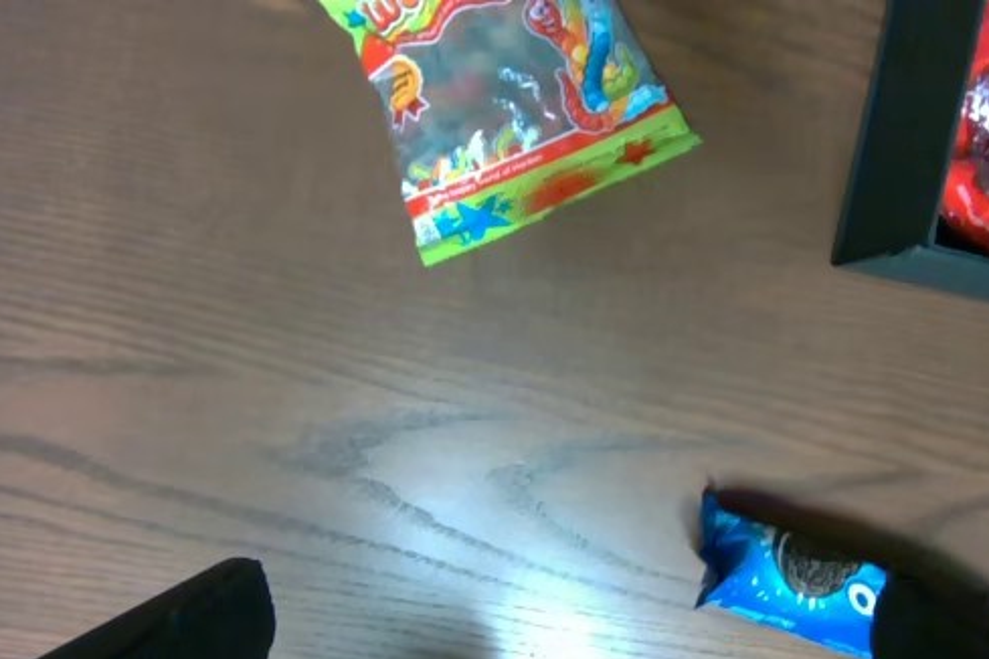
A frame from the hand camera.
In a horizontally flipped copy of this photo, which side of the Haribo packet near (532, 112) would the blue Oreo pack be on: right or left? Left
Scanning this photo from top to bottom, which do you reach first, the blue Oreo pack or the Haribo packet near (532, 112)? The Haribo packet
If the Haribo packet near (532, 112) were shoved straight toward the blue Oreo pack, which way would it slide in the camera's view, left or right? Right
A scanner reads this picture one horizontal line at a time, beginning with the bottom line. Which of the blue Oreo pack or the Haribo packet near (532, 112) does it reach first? The blue Oreo pack
